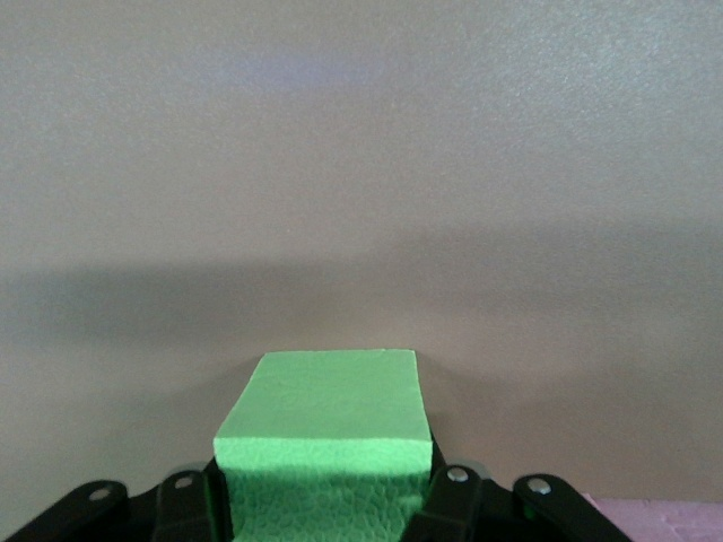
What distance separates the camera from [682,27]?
14.0 cm

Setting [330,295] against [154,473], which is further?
[154,473]

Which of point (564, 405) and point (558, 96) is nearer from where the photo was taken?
point (558, 96)

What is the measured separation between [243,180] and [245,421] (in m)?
0.086

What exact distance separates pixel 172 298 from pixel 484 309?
0.122 metres

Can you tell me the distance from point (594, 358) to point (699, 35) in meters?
0.113

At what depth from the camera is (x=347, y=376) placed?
15.0 cm

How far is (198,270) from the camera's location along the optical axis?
6.69 inches

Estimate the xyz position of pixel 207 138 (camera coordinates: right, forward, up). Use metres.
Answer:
(-0.057, 0.159, 0.049)

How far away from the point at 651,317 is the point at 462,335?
69 millimetres

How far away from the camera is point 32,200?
0.169 metres

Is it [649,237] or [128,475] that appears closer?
[649,237]

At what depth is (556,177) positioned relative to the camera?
0.152 metres

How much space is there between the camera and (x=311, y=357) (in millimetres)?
168

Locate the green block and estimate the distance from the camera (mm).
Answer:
[325,446], 114 mm

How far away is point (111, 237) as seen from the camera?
0.558 feet

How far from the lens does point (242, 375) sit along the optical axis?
178 millimetres

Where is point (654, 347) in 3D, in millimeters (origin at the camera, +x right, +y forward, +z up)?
(108, 162, -28)
